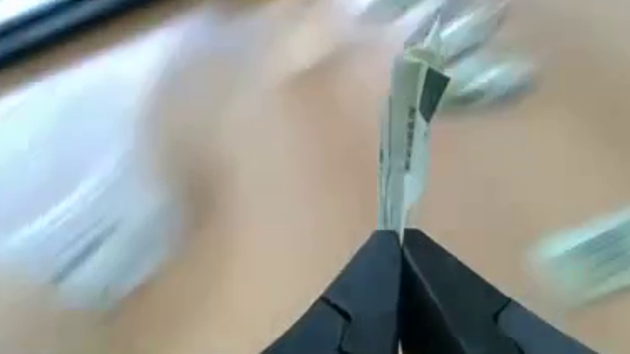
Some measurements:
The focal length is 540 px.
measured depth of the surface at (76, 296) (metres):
0.311
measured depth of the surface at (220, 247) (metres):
0.307
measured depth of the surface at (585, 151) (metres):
0.272
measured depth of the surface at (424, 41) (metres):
0.365
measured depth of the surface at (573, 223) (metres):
0.249
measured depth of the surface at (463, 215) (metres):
0.271
